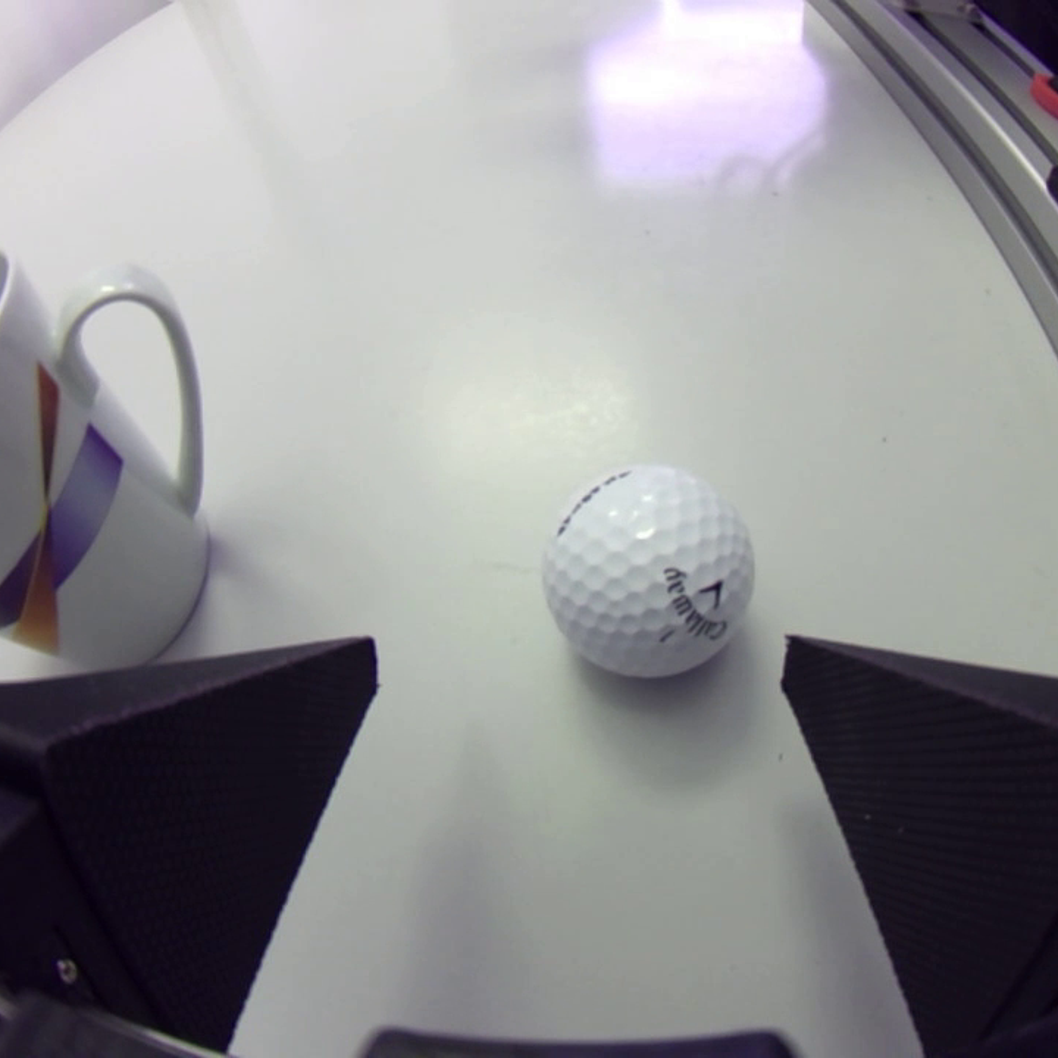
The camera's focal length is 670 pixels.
Query: Point to the cup, then give the depth in centimeters.
Result: (x=2, y=470), 9.3 cm
Query: Locate a white golf ball and estimate the distance from the camera (centimeters).
Result: (x=650, y=570), 11.6 cm
